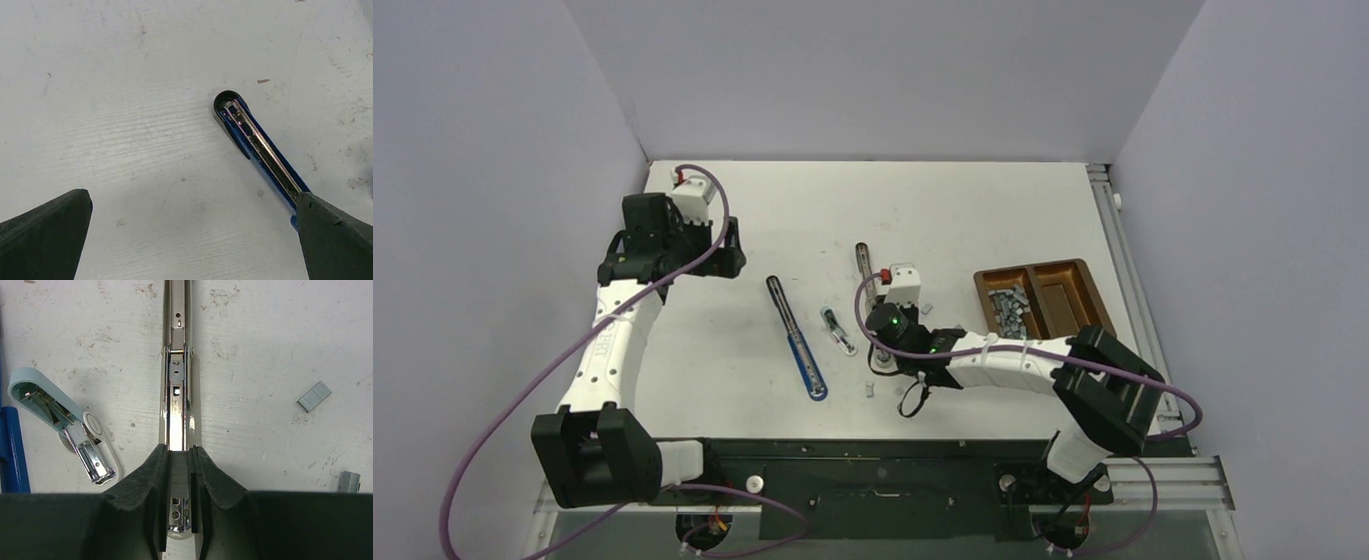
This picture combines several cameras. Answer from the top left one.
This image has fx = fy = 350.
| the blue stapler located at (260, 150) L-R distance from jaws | right 54mm |
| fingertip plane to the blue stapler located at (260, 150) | 126mm |
